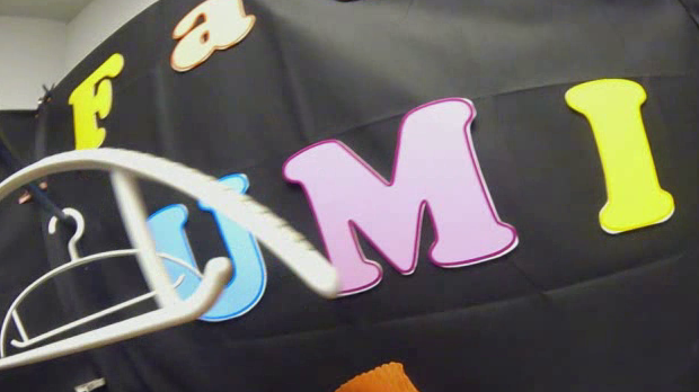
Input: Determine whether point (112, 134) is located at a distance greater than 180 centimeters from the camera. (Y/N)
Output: N
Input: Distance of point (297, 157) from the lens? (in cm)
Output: 66.2 centimeters
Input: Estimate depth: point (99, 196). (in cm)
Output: 80.1 centimeters
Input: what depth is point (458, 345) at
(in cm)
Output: 54.2 centimeters
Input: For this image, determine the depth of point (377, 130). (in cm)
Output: 61.9 centimeters
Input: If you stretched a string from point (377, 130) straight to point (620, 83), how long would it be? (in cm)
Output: 45.7 centimeters
